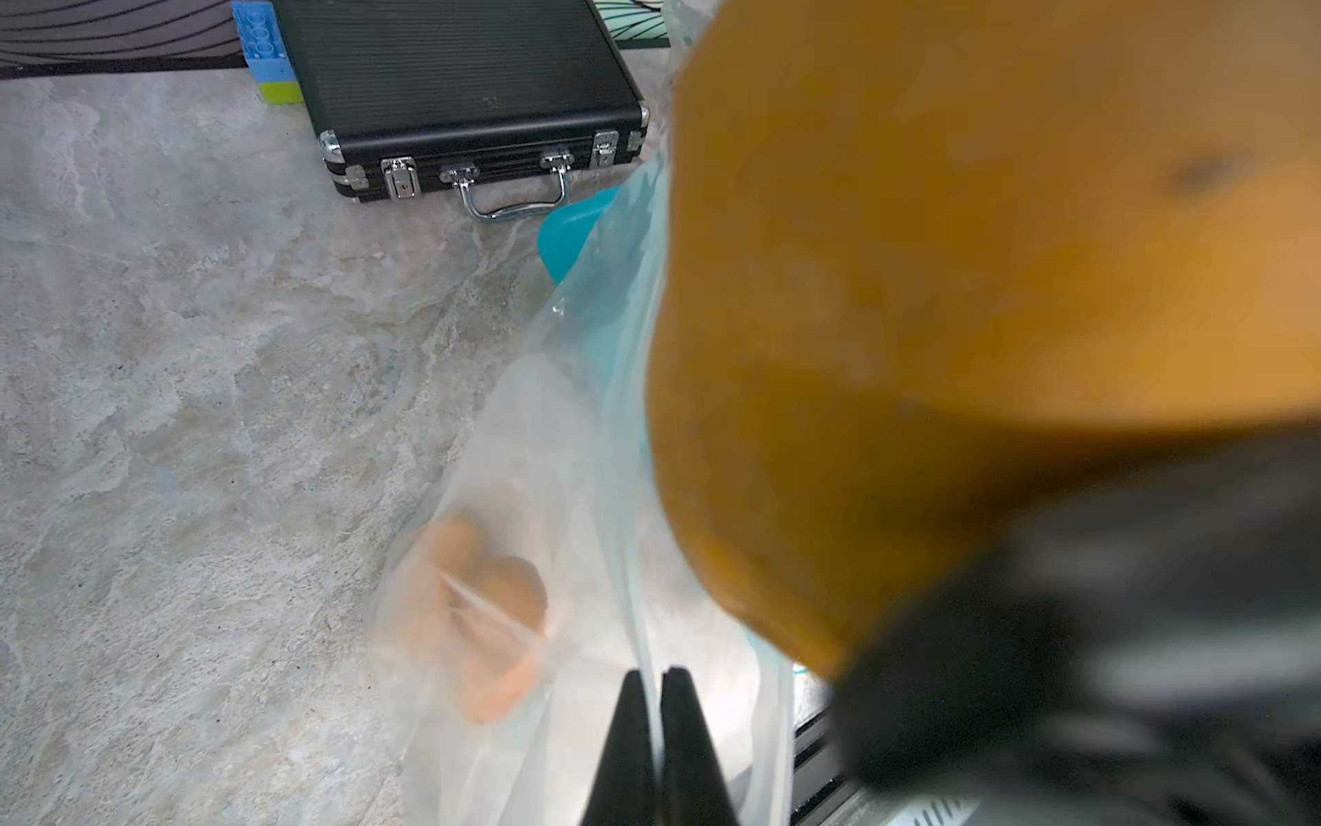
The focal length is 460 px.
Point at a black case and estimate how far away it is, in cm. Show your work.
Location: (456, 93)
Edge pixels: (308, 109), (647, 109)
Span in the image = 647 - 308 = 339 px
True span ≈ 29.4 cm
Depth = focal length * true span / span in the image = 460 * 29.4 / 339 = 39.9 cm
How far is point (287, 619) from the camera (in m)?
0.317
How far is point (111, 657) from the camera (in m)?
0.287
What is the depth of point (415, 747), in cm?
31.4
